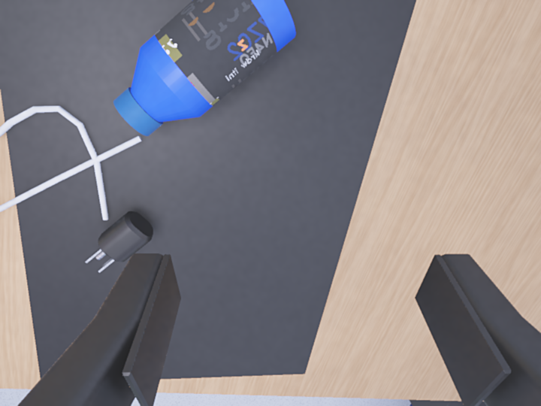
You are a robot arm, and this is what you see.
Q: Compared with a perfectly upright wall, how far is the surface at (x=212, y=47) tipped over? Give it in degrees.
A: ~90 deg
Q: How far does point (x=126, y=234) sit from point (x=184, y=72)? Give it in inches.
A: ~5.2 inches
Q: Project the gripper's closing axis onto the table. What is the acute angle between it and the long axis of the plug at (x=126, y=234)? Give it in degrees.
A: ~38 deg
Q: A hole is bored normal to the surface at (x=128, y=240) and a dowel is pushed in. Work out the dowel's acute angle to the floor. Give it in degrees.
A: ~90 deg
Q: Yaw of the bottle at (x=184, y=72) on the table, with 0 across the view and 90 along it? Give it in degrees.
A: ~37 deg
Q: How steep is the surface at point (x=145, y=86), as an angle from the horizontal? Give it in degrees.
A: ~38 deg
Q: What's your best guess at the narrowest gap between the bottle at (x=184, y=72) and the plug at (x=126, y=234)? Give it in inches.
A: ~2.8 inches
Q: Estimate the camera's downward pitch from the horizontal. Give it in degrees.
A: ~64 deg
